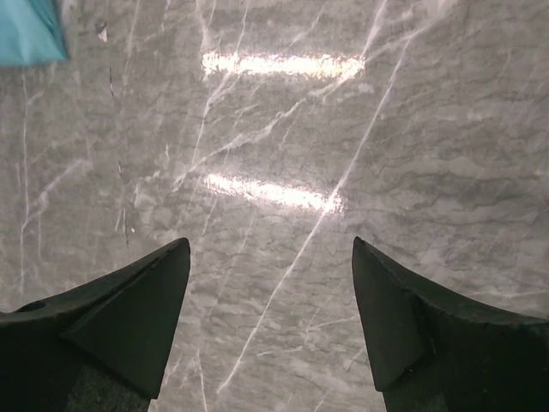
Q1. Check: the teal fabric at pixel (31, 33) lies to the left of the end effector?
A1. yes

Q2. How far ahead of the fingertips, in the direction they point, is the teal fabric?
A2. About 18.9 centimeters, forward only.

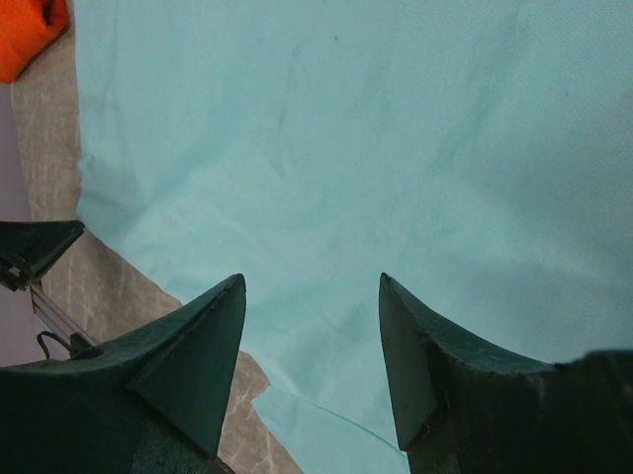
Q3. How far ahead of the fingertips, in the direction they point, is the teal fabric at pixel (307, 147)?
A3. About 13.3 centimeters, forward only.

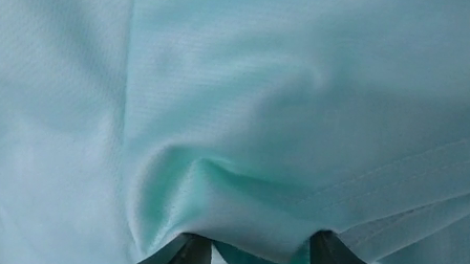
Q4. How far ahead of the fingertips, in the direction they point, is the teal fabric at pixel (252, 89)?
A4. About 2.1 centimeters, forward only.

